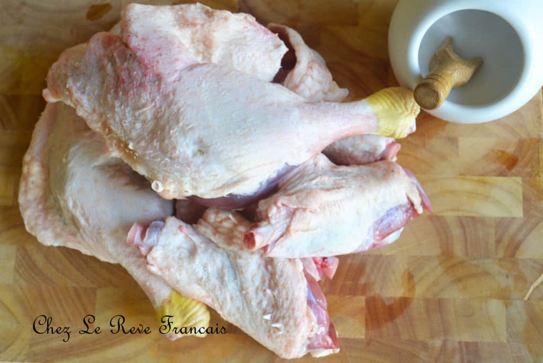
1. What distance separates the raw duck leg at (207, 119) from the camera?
18.2 in.
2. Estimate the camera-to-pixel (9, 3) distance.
22.6 in.
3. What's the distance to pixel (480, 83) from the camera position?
20.5 in.
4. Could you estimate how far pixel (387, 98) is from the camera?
19.9 in.
